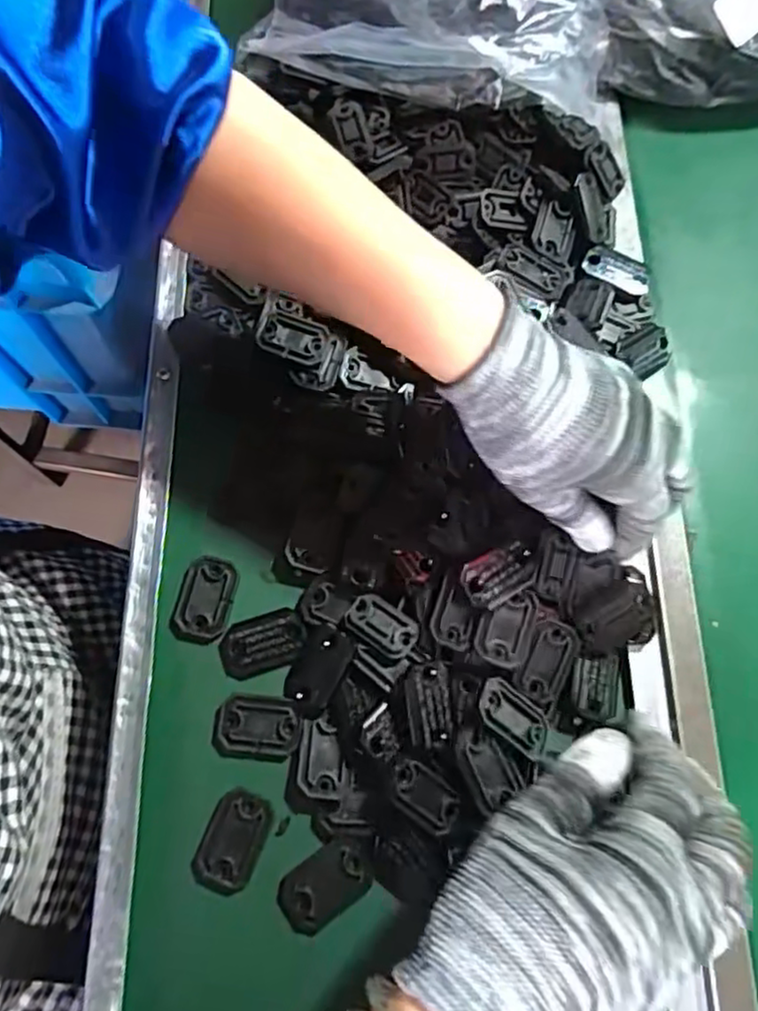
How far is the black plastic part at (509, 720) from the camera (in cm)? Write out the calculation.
Edge pixels: (479, 692), (546, 744)
True span ~ 4.2 cm
Apparent span = sqrt((546 - 479)**2 + (744 - 692)**2) = 85 px
Focal length ~ 680 px
Distance from the camera = focal length * true span / apparent span = 680 * 4.2 / 85 = 33.6 cm
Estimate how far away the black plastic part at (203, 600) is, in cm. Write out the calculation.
Edge pixels: (219, 558), (191, 643)
True span ~ 4.8 cm
Apparent span = sqrt((219 - 191)**2 + (643 - 558)**2) = 89 px
Distance from the camera = focal length * true span / apparent span = 680 * 4.8 / 89 = 36.7 cm
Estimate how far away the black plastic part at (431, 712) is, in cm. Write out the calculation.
Edge pixels: (424, 664), (432, 749)
True span ~ 4.2 cm
Apparent span = sqrt((432 - 424)**2 + (749 - 664)**2) = 85 px
Distance from the camera = focal length * true span / apparent span = 680 * 4.2 / 85 = 33.6 cm
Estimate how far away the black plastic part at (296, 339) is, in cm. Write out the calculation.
Edge pixels: (257, 327), (330, 350)
True span ~ 4.5 cm
Apparent span = sqrt((330 - 257)**2 + (350 - 327)**2) = 77 px
Distance from the camera = focal length * true span / apparent span = 680 * 4.5 / 77 = 39.7 cm
